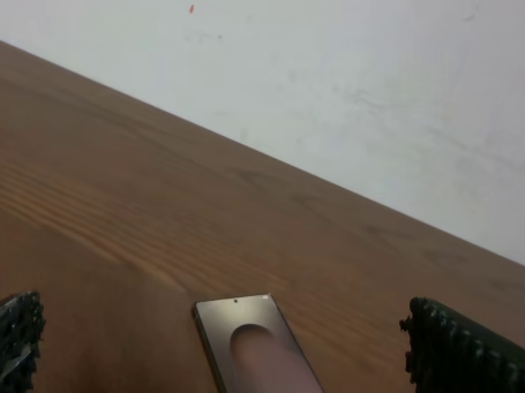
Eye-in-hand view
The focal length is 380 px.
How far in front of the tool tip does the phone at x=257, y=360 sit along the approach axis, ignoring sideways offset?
12.5 cm
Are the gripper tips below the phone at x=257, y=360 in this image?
No
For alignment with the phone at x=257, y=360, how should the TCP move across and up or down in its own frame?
Right 1.9 cm, then down 17.1 cm
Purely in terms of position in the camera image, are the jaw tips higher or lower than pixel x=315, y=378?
Higher
